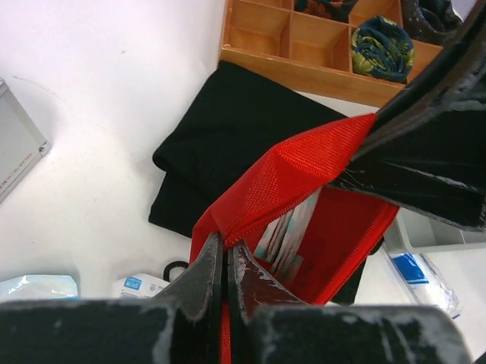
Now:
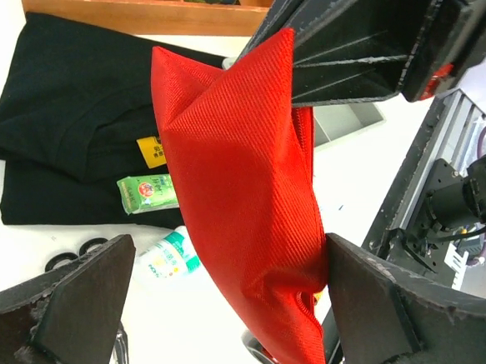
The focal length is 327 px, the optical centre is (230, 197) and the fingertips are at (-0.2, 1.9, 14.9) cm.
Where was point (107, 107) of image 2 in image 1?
[255, 150]
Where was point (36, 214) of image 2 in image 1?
[174, 221]
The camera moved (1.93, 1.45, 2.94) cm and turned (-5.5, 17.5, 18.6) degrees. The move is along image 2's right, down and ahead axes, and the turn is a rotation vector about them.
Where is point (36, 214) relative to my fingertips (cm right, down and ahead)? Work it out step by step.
In image 1: (174, 221)
Lens distortion: small, but the point shifts too little to triangulate reliably
Depth by eye ≈ 29.4 cm
Right of the camera ≈ -17.7 cm
Down from the camera ≈ 1.5 cm
Offset = (right, down, depth) − fingertips = (-17.7, 1.5, 29.4) − (-0.2, 1.9, 14.9) = (-17.5, -0.4, 14.5) cm
Is that point where the fingertips would close? no
